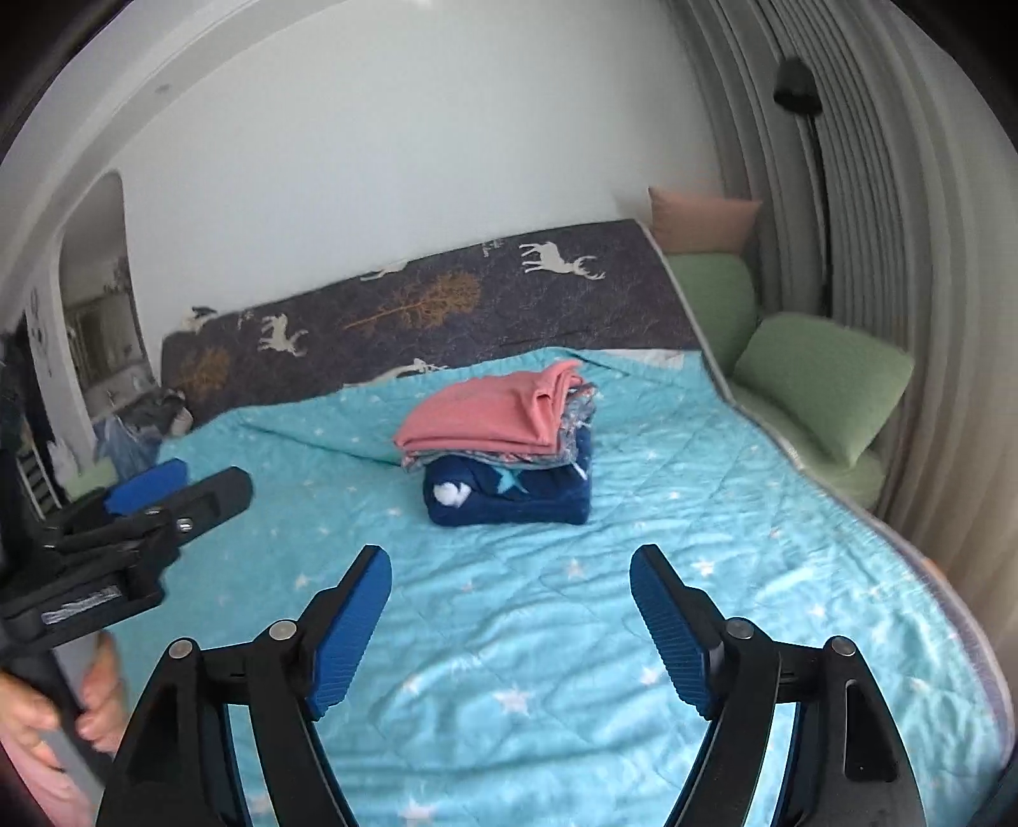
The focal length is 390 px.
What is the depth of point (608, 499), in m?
0.48
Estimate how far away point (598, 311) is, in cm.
102.4
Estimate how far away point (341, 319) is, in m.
1.14
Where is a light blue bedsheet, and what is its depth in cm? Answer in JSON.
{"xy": [510, 693], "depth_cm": 25.0}
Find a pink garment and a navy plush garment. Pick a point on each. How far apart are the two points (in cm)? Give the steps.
Pink garment: at (496, 415), depth ~ 45.2 cm
Navy plush garment: at (557, 495), depth ~ 43.5 cm
Offset across the image ~ 11.3 cm
Depth offset = 45.2 - 43.5 = 1.7 cm
Distance = sqrt(offset across the image**2 + depth offset**2) = sqrt(11.3**2 + 1.7**2) = 11.4 cm
